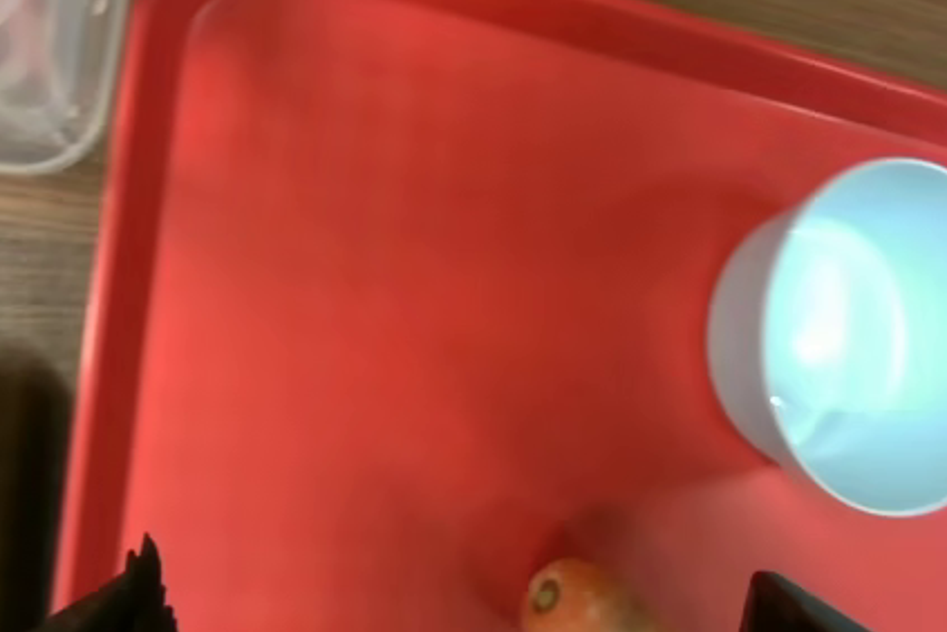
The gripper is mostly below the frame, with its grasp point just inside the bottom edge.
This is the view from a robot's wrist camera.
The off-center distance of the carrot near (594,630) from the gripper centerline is 4 centimeters to the right.
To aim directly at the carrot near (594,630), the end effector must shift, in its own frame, down.
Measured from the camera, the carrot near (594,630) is 23 centimeters away.
